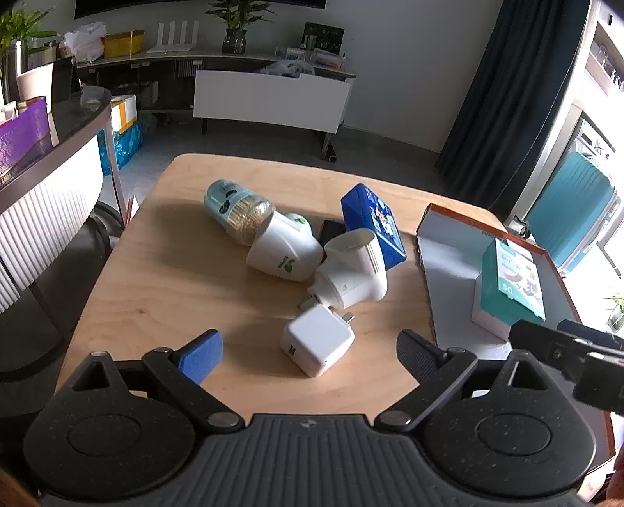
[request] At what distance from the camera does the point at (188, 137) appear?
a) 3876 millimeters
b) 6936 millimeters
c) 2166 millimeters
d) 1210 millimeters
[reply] d
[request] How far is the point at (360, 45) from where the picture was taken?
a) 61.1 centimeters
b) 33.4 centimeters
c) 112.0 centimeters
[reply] c
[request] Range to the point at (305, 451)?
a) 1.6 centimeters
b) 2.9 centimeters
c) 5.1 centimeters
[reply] c
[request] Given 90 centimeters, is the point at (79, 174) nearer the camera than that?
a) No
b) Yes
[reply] b
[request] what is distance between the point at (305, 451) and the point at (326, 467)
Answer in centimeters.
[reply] 0.6 centimeters
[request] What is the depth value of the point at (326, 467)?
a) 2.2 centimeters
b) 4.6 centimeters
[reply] b
